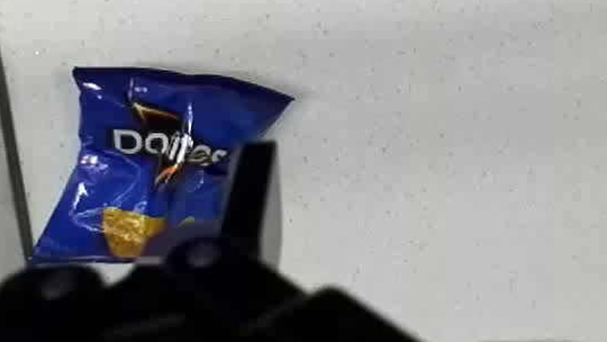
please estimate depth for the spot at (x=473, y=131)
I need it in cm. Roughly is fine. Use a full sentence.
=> Measured from the camera, the spot at (x=473, y=131) is 60 cm away.
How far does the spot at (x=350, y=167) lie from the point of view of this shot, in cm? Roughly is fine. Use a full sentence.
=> The spot at (x=350, y=167) is at a depth of 59 cm.
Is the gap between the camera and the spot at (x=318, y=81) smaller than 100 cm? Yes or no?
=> yes
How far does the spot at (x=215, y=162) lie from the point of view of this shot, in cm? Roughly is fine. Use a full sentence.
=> The spot at (x=215, y=162) lies at roughly 51 cm from the camera.
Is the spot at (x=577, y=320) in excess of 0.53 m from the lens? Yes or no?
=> yes
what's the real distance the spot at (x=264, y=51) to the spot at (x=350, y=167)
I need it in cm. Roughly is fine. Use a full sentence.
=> A straight line from the spot at (x=264, y=51) to the spot at (x=350, y=167) would be 11 cm long.
